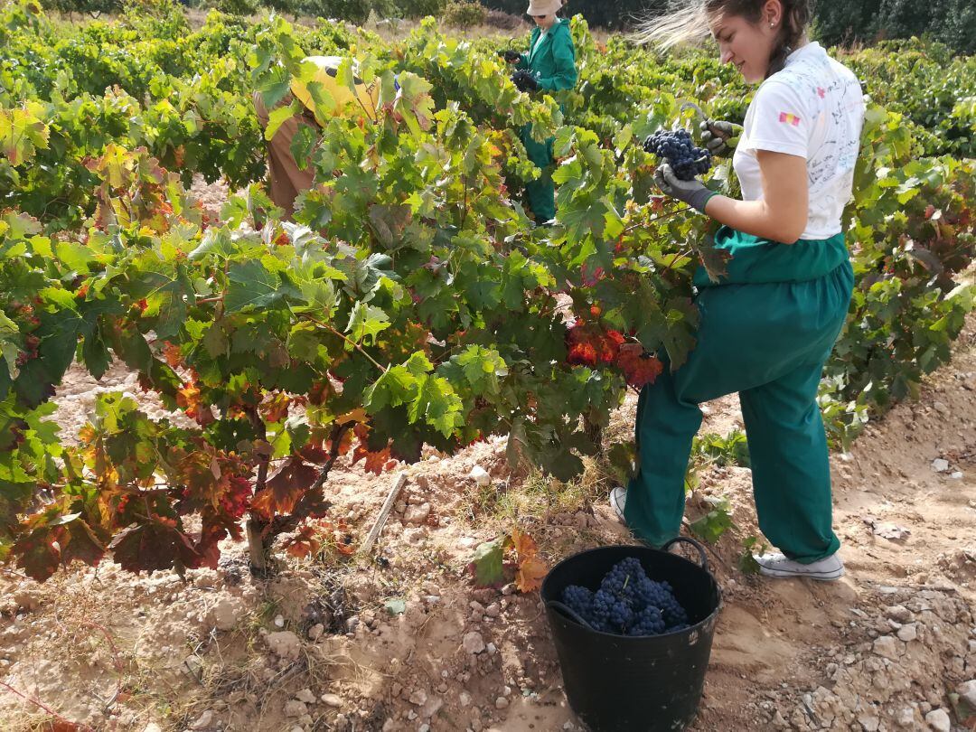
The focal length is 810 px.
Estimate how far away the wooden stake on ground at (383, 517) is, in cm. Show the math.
Opposite edges: (405, 472), (364, 552)
Physical size ≈ 34.0 cm
Size in pixels = sqrt((405 - 364)^2 + (552 - 472)^2) = 90 px
Depth = focal length * physical size / size in pixels = 810 * 34.0 / 90 = 306.0 cm
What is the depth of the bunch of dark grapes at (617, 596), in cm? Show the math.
Opposite edges: (561, 600), (678, 600)
Physical size ≈ 32.4 cm
Size in pixels = 678 - 561 = 117 px
Depth = focal length * physical size / size in pixels = 810 * 32.4 / 117 = 224.3 cm
